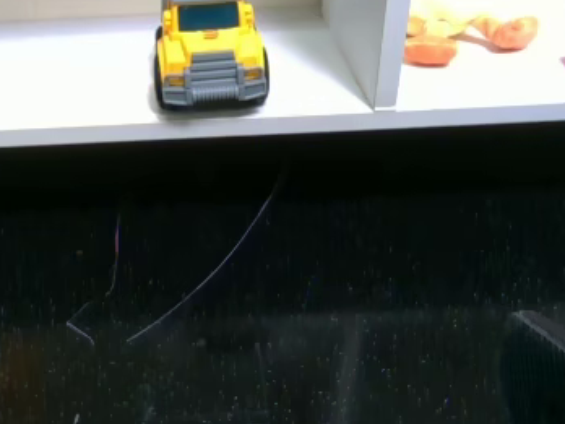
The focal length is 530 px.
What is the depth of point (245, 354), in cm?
27.7
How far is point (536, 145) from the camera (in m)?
0.429
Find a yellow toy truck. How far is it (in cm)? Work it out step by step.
Position in the image: (213, 57)
Endpoints: (156, 34), (255, 28)
Span in pixels = √((255 - 156)² + (34 - 28)²) = 99 px
Real span ≈ 5.4 cm
Distance = focal length × real span / span in pixels = 530 × 5.4 / 99 = 28.9 cm
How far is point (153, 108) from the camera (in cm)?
30.7
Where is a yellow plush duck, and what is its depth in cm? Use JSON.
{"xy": [450, 2], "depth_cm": 34.3}
